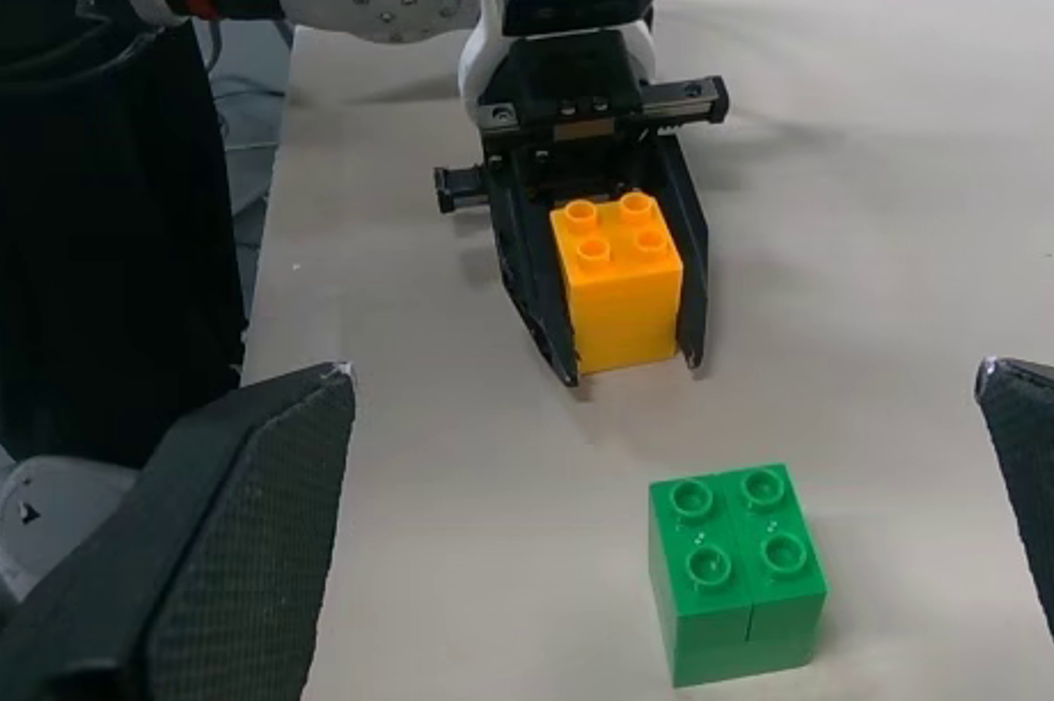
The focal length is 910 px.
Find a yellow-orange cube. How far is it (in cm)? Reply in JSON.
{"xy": [617, 250], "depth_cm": 24.0}
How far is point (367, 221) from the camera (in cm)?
31.1
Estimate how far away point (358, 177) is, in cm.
32.8
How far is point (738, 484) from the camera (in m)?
0.184
